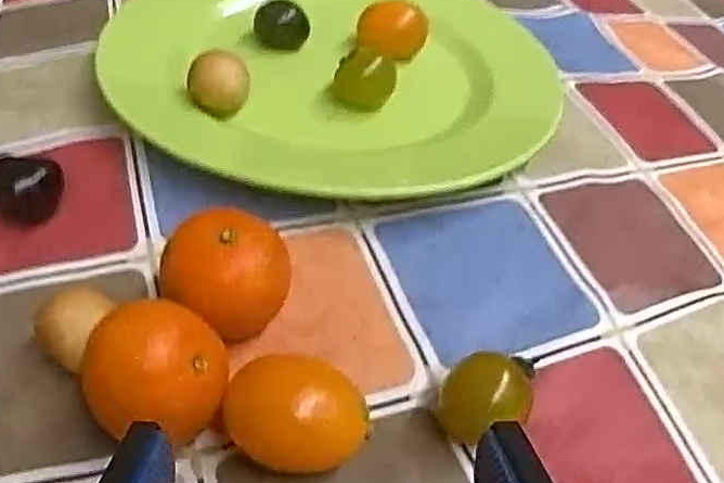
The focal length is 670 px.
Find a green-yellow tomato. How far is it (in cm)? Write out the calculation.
Pixel: (483, 397)
Opposite edges: (434, 419), (532, 370)
Span in pixels = sqrt((532 - 434)^2 + (419 - 370)^2) = 110 px
Physical span: about 3.1 cm
Depth = focal length * physical span / span in pixels = 670 * 3.1 / 110 = 18.9 cm
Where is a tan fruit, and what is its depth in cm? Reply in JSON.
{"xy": [72, 323], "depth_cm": 17.7}
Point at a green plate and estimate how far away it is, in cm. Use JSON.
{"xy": [467, 148], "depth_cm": 26.2}
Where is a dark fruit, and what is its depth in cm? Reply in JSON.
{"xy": [25, 188], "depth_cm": 22.0}
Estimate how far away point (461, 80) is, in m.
0.316
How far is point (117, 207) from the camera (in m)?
0.242
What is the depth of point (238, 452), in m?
0.180
